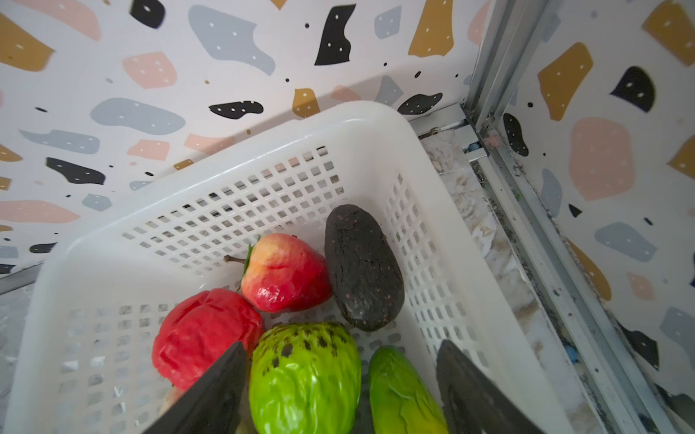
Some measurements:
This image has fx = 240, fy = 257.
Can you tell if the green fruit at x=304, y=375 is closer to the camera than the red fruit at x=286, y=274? yes
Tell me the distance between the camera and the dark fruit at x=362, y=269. 0.166 meters
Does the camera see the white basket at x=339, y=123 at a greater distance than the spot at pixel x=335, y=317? no
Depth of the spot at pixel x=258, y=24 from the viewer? 0.164 meters
